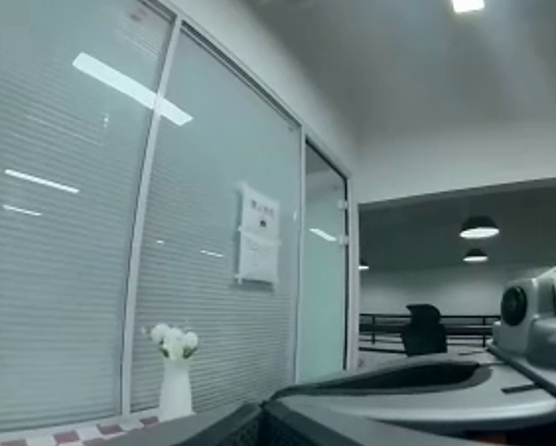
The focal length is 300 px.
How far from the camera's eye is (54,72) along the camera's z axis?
2.411 ft

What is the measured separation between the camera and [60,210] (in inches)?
28.58

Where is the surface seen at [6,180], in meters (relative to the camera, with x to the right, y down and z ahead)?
(-0.708, -0.128, 0.609)

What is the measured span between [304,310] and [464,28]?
102.42 inches

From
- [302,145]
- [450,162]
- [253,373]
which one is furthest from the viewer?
[450,162]

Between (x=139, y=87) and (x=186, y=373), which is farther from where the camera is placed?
(x=139, y=87)

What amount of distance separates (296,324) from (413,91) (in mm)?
2465

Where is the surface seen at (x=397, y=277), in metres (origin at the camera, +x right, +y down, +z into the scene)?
(1.984, 0.875, 4.738)

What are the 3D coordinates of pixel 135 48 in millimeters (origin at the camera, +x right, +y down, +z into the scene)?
(-537, -687, 1000)

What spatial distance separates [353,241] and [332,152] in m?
0.807

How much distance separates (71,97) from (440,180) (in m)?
2.575

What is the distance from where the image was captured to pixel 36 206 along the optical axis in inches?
26.37

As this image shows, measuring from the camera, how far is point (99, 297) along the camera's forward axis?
78.7 cm

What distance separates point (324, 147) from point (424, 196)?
38.53 inches

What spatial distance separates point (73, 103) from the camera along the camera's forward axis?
788 mm

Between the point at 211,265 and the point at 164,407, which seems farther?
the point at 211,265

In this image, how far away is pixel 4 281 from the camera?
572 mm

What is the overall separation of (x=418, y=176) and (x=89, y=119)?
2484mm

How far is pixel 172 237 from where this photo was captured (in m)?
1.058

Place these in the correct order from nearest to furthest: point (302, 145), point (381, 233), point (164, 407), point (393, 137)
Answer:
point (164, 407) < point (302, 145) < point (393, 137) < point (381, 233)

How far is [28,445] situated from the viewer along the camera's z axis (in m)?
0.445

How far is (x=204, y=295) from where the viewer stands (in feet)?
3.751

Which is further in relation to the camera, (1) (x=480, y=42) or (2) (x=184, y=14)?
(1) (x=480, y=42)
